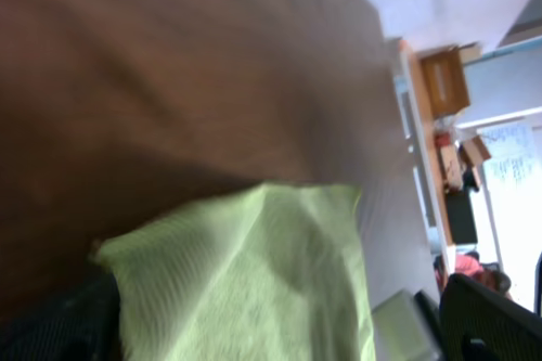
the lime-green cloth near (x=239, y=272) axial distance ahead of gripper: 6.9 cm
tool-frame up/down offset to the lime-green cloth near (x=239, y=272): 5.7 cm down
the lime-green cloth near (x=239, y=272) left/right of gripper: Left
